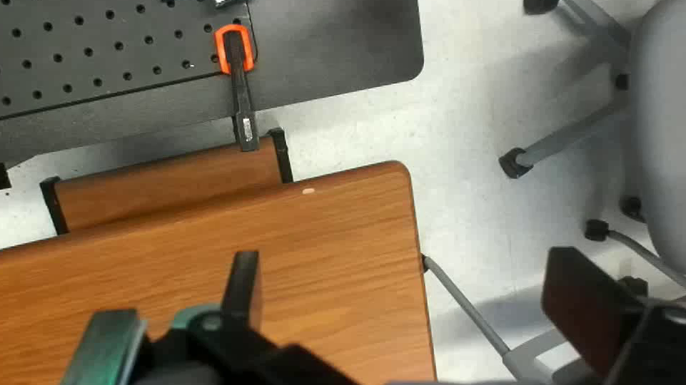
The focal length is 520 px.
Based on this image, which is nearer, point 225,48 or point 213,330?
point 213,330

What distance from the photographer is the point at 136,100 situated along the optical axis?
0.444 metres

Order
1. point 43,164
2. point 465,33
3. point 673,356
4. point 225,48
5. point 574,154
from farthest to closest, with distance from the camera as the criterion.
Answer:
point 574,154, point 465,33, point 43,164, point 225,48, point 673,356

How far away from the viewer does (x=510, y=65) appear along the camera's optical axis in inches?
49.26

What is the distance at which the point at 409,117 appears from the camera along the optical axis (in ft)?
4.016

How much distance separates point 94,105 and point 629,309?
1.409ft

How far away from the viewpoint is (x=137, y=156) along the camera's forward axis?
3.745ft

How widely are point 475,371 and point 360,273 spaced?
42.97 inches

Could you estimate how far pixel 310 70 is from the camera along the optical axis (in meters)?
0.463

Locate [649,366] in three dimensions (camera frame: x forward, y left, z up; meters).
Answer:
(0.094, -0.054, -0.031)

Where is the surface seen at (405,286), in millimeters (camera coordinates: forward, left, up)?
(506, -59, -91)

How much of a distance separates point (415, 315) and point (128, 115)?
0.326 meters

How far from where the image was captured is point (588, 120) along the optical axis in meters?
1.239

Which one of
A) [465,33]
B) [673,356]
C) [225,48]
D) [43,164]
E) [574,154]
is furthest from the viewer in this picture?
[574,154]

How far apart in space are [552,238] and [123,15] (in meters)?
1.223

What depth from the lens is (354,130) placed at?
120.3 cm

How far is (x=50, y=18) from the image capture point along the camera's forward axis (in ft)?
1.353

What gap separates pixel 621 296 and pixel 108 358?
0.118m

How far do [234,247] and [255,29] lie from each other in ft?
0.620

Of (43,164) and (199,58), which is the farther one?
(43,164)

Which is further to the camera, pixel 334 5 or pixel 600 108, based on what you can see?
pixel 600 108

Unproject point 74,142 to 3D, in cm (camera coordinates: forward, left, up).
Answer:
(44.3, 23.2, 4.4)

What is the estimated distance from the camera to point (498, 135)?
4.214ft
